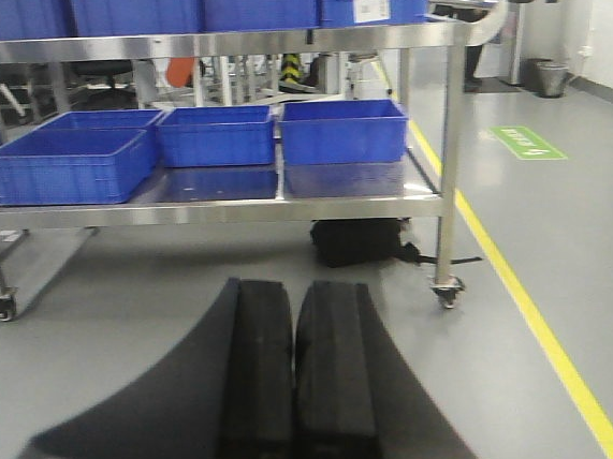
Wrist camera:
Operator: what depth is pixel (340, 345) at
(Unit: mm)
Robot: 90 mm or so.
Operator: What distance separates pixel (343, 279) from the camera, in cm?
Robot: It's 195.5 cm away.
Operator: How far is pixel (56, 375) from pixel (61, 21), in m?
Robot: That's roughly 1.003 m.
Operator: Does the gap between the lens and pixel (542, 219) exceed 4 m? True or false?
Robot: false
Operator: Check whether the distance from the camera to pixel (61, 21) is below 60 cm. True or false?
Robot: false
